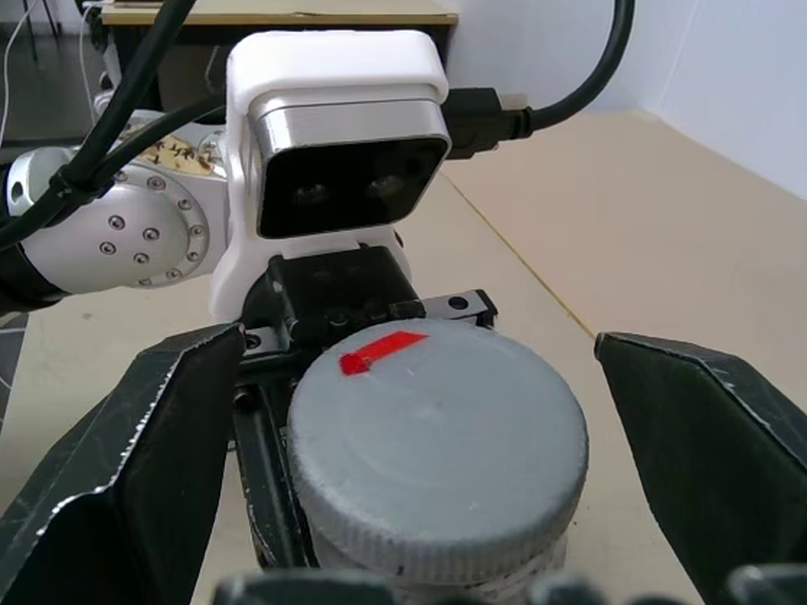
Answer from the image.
Verify: width of the grey lid at column 435, row 442 > 8.7 cm? -> No.
What's the depth of the grey lid at column 435, row 442 in this frame, in centimetres? Use a full sentence. -> The camera sees the grey lid at column 435, row 442 at a depth of 8.8 cm.
